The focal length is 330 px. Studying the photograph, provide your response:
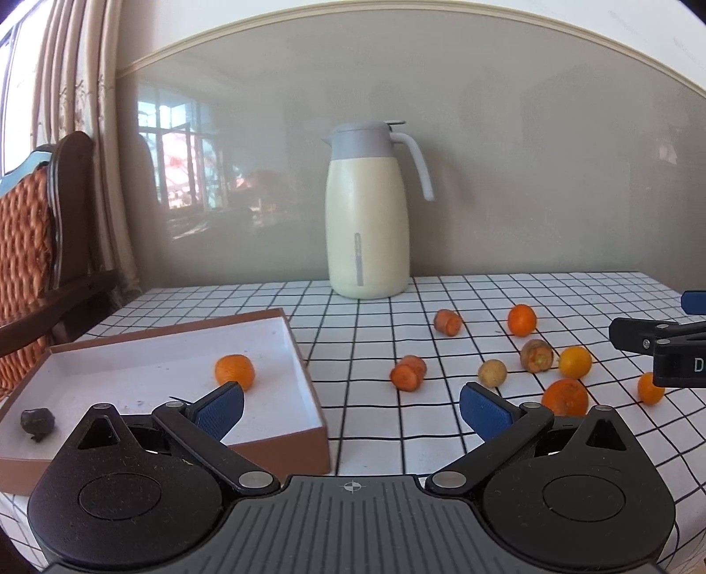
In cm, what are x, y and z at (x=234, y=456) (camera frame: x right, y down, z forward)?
(-2.8, 3.5, 6.9)

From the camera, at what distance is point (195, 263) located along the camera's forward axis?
672mm

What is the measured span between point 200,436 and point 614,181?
835 mm

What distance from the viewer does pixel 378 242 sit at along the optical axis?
1.586 ft

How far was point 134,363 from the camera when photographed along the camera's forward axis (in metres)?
0.338

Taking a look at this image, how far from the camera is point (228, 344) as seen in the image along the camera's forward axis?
14.59 inches

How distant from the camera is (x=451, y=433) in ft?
0.793

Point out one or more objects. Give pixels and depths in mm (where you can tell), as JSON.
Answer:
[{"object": "dark fruit", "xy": [38, 423]}, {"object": "cream thermos jug", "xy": [369, 212], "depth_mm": 470}, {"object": "wooden chair", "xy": [40, 247]}, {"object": "small brown fruit", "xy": [492, 372], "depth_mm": 282}, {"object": "shallow brown box", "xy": [309, 389], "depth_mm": 237}]

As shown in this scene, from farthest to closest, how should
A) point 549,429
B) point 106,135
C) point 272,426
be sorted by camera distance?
point 106,135
point 272,426
point 549,429

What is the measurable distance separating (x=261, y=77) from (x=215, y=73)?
0.111 meters

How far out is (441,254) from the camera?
0.627m

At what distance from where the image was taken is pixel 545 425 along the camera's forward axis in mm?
78

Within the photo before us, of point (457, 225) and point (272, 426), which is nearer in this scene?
point (272, 426)

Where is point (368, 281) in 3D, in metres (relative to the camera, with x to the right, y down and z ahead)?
(0.023, -0.037, 0.501)

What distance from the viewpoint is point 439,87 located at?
509 millimetres

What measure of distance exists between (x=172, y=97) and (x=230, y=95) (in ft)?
0.496

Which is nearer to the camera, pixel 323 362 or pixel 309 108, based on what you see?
pixel 323 362

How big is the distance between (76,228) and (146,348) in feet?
1.479
